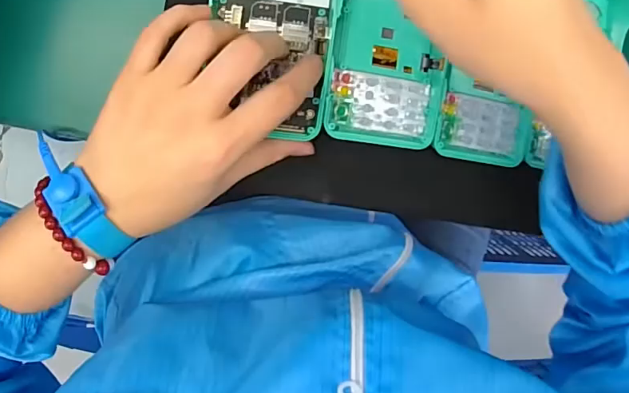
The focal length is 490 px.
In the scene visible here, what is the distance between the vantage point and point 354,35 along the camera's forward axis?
0.970ft

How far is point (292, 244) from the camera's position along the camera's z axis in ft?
1.209

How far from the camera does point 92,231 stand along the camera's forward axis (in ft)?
0.806

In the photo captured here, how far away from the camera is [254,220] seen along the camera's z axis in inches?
14.84

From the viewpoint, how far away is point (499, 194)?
345 millimetres

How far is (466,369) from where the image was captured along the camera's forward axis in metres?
0.237

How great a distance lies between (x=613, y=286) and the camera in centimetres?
22.3
